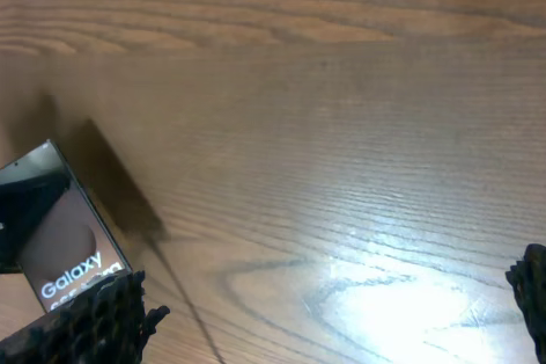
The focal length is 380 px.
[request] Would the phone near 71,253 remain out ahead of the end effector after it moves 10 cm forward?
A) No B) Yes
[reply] B
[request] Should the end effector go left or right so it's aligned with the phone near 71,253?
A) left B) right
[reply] A
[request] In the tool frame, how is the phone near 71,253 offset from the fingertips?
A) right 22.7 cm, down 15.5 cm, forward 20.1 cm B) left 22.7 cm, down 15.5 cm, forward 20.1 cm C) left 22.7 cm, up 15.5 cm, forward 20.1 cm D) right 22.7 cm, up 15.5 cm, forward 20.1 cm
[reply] B
